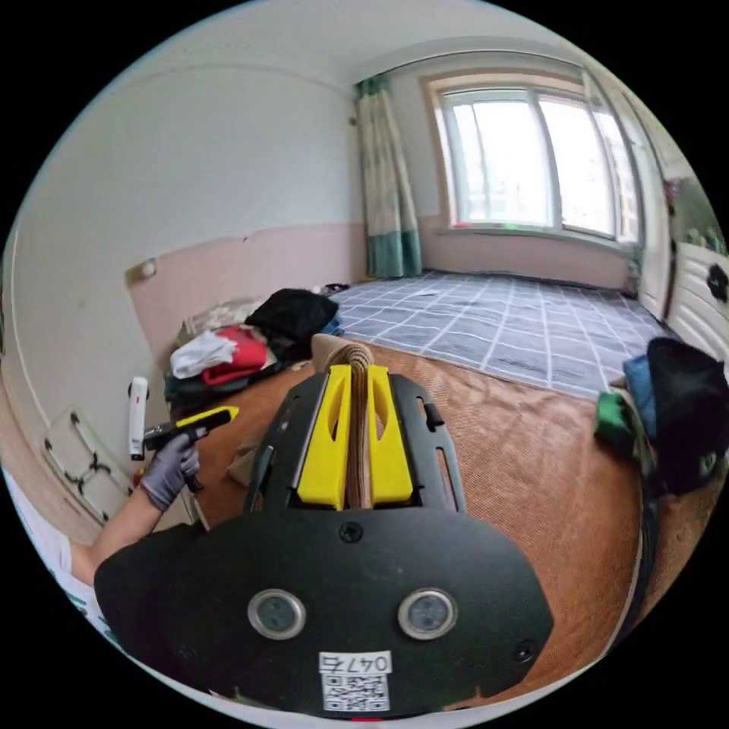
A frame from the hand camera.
how far away is point (481,311) from the camera in this shot
Give it in inches.
43.0 in.
Less than 90 in between the lens and point (228,200)?
Yes.
Is point (465,195) out past 43 in from the camera?
Yes.
Who's closer to the camera, point (296,377) or point (411,310)?
Point (296,377).
